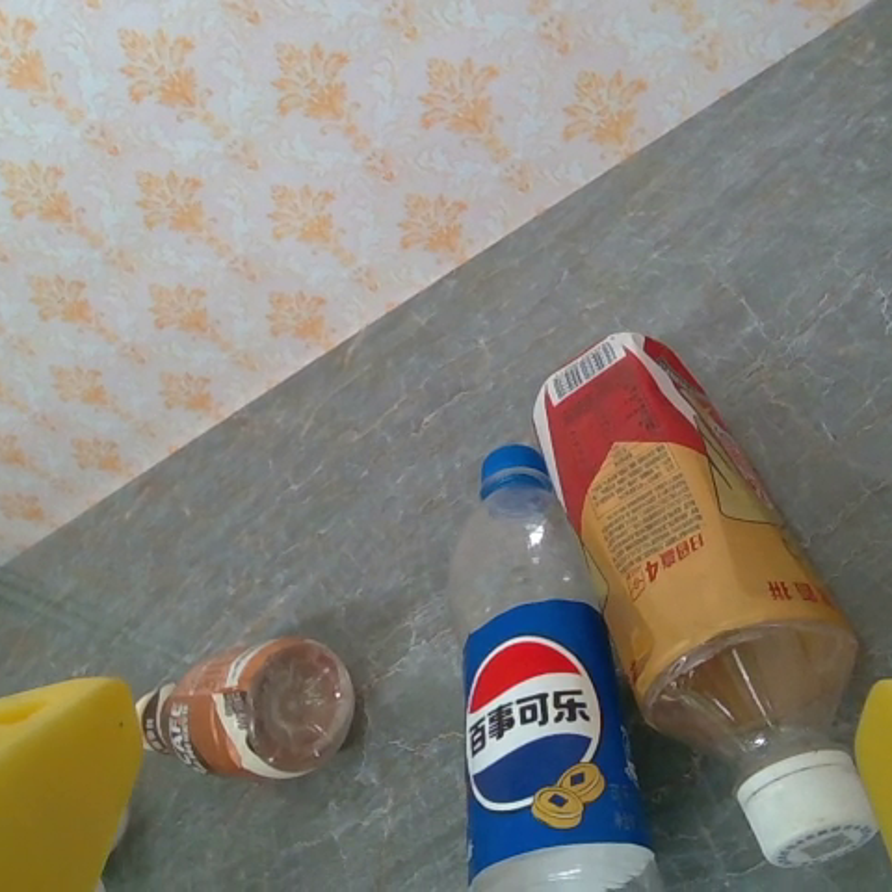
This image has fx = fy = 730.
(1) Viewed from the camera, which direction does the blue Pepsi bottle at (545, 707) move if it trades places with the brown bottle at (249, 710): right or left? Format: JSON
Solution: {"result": "left"}
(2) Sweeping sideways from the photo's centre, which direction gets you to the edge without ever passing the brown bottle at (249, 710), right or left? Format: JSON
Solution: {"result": "right"}
